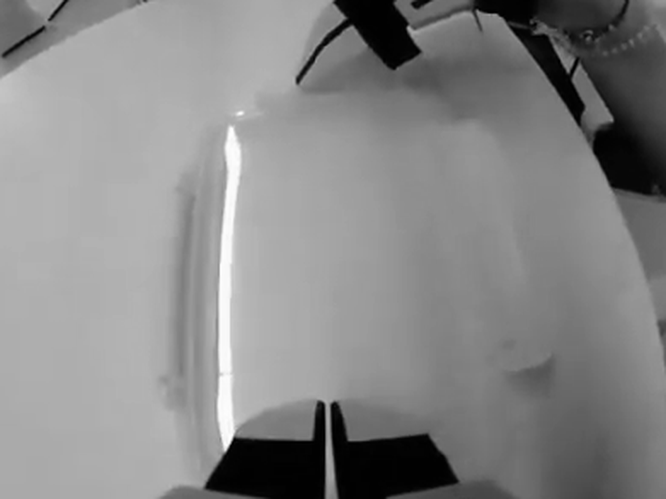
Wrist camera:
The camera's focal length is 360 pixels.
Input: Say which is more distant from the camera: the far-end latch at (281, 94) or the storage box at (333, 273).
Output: The far-end latch.
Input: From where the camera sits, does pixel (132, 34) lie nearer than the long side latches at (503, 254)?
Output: No.
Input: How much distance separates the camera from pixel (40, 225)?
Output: Approx. 19.2 centimeters.
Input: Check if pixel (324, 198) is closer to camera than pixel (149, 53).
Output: Yes.
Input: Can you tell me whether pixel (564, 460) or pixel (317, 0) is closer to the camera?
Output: Pixel (564, 460).
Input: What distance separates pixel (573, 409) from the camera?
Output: Approx. 12.3 centimeters.
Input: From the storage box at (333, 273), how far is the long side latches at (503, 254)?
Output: Approx. 8.0 centimeters.
